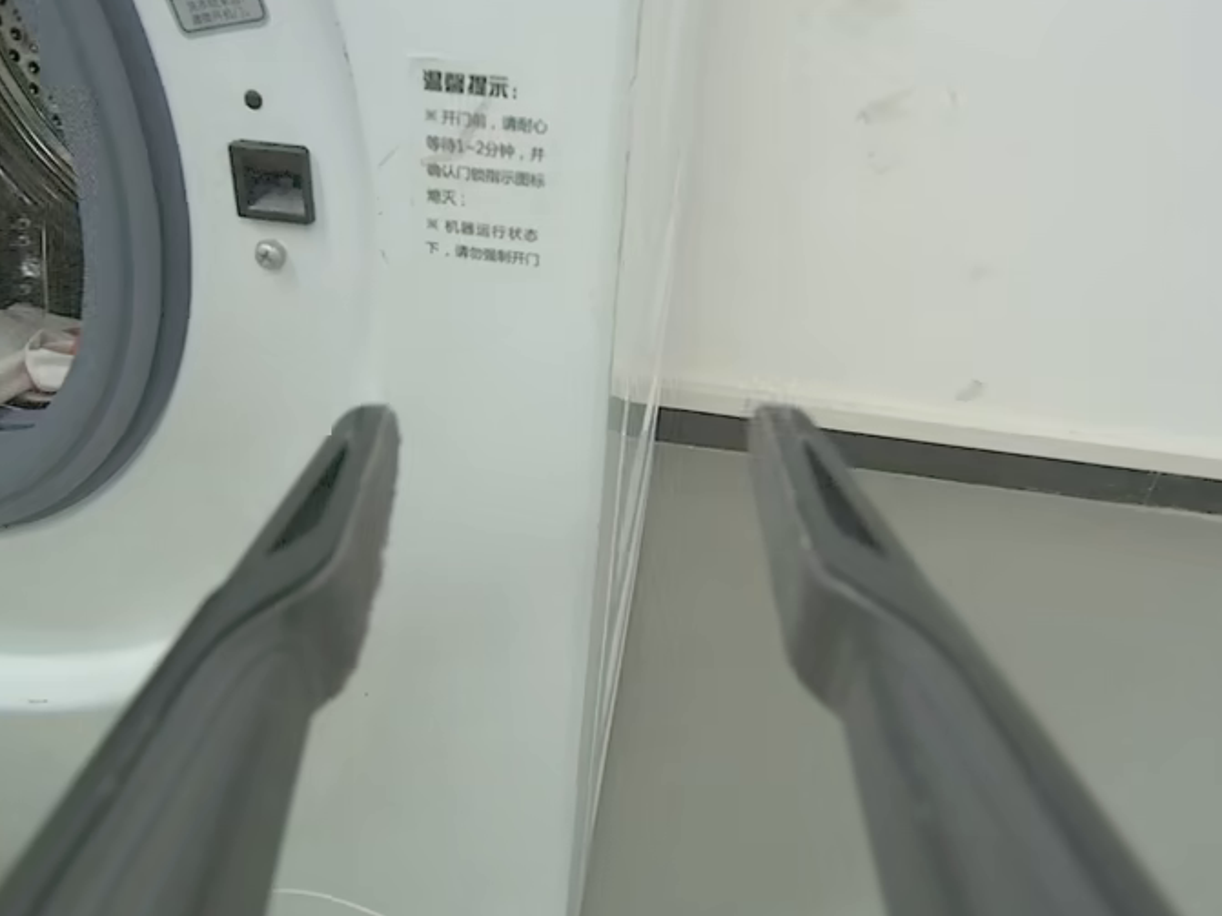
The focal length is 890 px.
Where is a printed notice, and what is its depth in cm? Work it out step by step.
Position in the image: (487, 142)
Endpoints: (481, 65), (490, 269)
Span in the image = sqrt((490 - 481)^2 + (269 - 65)^2) = 204 px
True span: about 4.9 cm
Depth = focal length * true span / span in the image = 890 * 4.9 / 204 = 21.4 cm
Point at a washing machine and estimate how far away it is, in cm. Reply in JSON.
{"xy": [148, 33], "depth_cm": 23.5}
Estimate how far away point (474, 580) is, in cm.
28.9
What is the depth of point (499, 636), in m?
0.301
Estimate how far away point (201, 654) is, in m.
0.076
